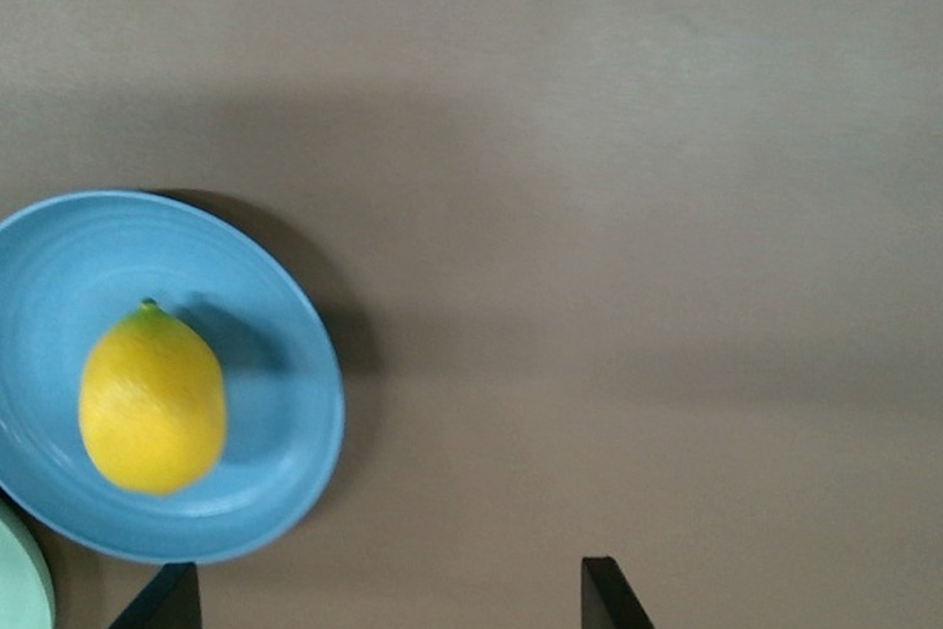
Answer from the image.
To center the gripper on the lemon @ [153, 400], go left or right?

Left

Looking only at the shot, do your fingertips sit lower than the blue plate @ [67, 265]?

Yes

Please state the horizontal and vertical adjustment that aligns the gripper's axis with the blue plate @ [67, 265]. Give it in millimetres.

Left 165 mm, then up 74 mm

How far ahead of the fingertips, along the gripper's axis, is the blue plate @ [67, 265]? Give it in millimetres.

158 mm

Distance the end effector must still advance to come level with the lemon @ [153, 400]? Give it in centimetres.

12 cm

